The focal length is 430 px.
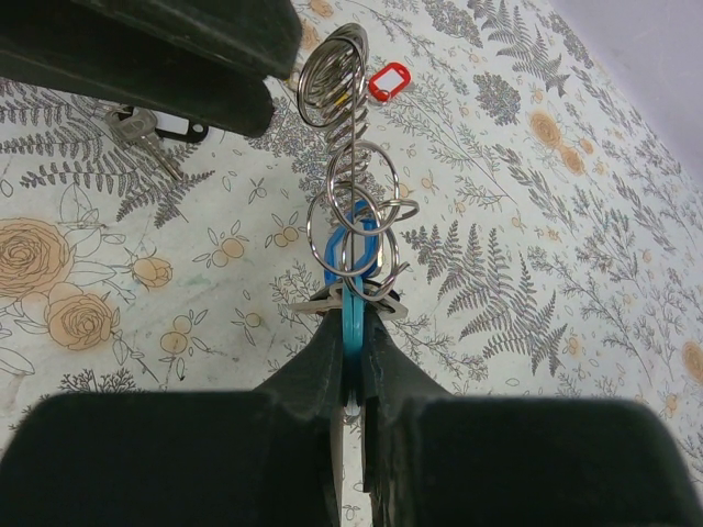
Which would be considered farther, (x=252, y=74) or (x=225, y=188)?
(x=225, y=188)

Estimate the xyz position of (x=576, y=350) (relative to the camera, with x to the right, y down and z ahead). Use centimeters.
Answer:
(17.4, 6.5, 33.7)

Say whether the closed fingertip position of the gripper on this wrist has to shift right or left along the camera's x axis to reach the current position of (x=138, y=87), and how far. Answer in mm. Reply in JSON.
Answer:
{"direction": "left", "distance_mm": 55}

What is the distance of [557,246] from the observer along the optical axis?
0.368 m

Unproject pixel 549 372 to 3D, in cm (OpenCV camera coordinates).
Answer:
(14.4, 7.7, 31.7)

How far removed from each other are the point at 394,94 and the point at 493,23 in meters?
0.192

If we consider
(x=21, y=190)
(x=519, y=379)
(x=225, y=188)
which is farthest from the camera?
(x=519, y=379)

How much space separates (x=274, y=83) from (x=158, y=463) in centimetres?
30.2

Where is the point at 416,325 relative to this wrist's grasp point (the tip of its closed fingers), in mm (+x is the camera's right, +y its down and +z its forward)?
(41, 19, 131)

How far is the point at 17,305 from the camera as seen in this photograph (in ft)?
0.632

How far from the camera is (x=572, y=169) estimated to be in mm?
415

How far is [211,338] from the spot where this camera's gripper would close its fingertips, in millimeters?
107

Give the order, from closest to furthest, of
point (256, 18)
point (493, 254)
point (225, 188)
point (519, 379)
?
point (256, 18), point (225, 188), point (519, 379), point (493, 254)

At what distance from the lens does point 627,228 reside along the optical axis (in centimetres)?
42.4

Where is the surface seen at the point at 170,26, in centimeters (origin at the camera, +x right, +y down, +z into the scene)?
(-3.3, -4.3, 7.5)

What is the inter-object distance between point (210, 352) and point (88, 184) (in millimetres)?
108

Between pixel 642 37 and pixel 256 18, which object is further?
pixel 642 37

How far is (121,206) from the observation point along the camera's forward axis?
22.6 cm

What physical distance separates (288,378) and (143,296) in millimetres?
160

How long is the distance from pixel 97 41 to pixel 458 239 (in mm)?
259

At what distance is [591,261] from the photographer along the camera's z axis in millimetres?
381

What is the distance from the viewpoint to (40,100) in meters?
0.225

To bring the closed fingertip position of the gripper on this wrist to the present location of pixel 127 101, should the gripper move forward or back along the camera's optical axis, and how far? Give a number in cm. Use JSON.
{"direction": "back", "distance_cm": 3.7}

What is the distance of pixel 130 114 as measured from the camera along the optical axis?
0.788 ft

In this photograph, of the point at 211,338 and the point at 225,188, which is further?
the point at 225,188

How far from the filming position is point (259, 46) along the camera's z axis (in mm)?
81

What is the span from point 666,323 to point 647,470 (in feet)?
1.510
